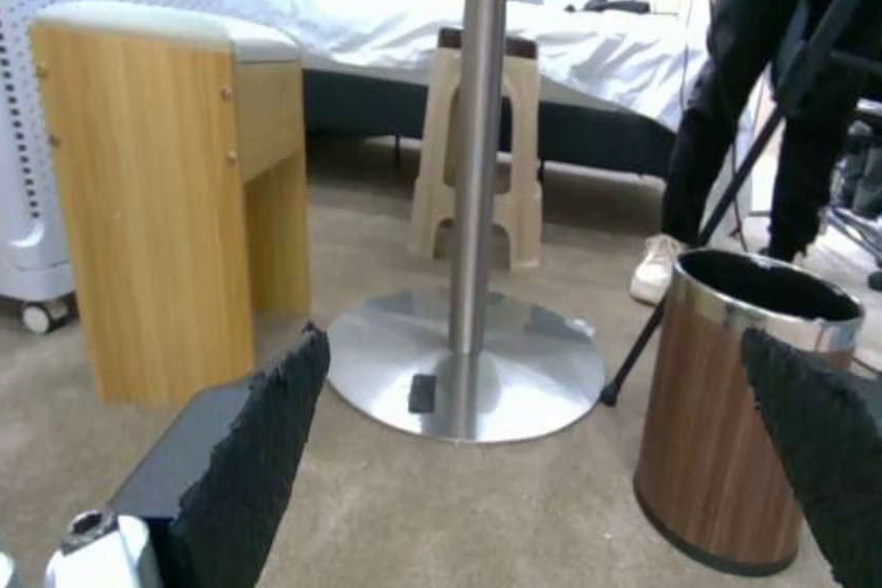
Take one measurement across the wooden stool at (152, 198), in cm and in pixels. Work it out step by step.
Real span ≈ 38.6 cm
Edges: (62, 212), (304, 176)
Span in pixels = sqrt((304 - 62)^2 + (212 - 176)^2) = 245 px
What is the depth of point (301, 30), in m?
1.784
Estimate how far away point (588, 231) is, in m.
1.827
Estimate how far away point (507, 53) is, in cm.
134.6
